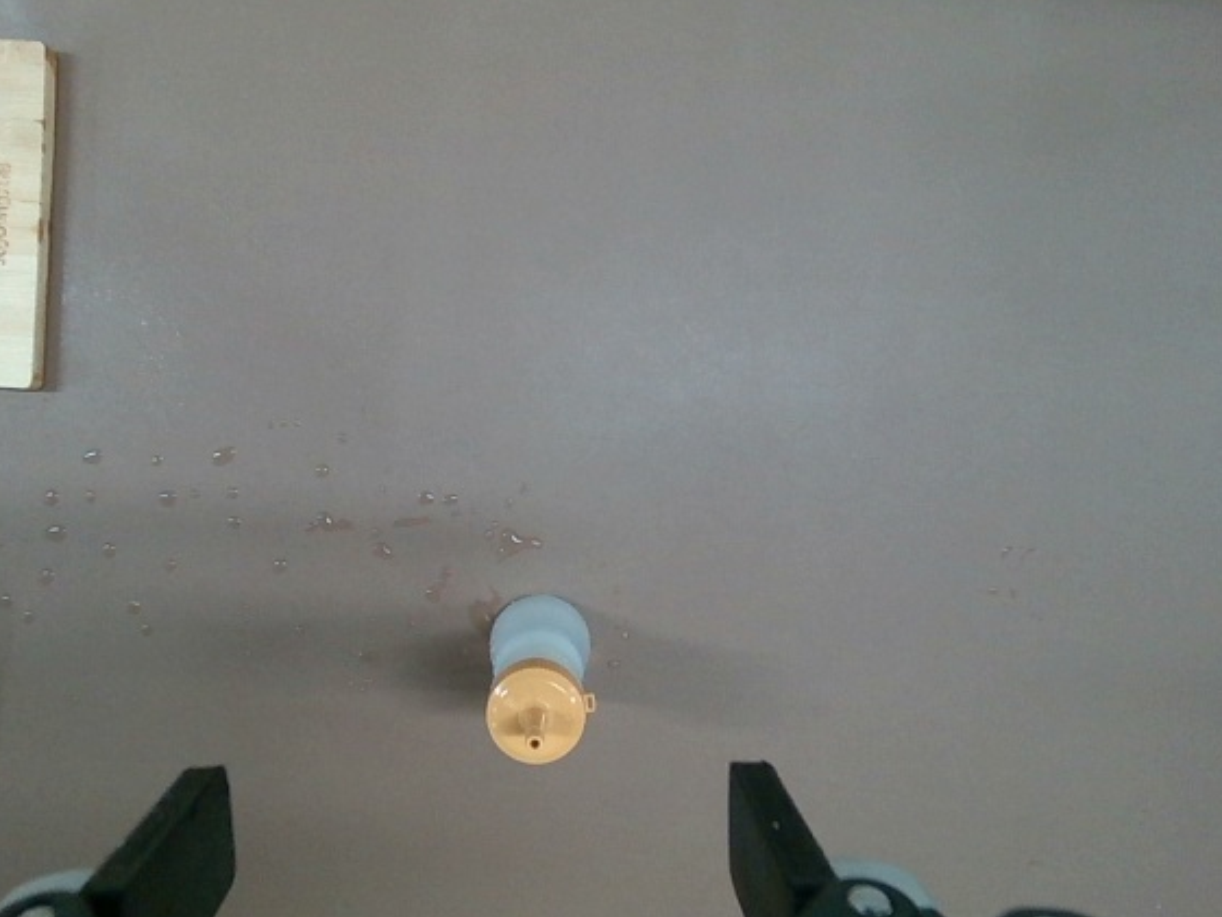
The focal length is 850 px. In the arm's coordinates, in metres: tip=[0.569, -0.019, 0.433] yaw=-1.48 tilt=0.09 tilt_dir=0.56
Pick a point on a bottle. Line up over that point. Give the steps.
Bottle: pixel (539, 682)
Spot straight below the gripper: (542, 527)
Gap right in the picture ≈ 0.001 m
Gap up in the picture ≈ -0.065 m
Picture right, in the arm's axes = (cos(yaw), sin(yaw)) = (cos(-1.48), sin(-1.48)) = (0.091, -0.996)
Picture up, in the arm's axes = (-sin(yaw), cos(yaw)) = (0.996, 0.091)
Move = gap right × picture right + gap up × picture up = 0.001 × (0.091, -0.996) + (-0.065) × (0.996, 0.091) = (-0.065, -0.007) m
Target = tip + move = (0.569, -0.019) + (-0.065, -0.007) = (0.504, -0.026) m
Distance to move = √((-0.065)² + (-0.007)²) = 0.065 m
Lined up to begin with (within 0.02 m)? 0.065 ≥ 0.02, so no
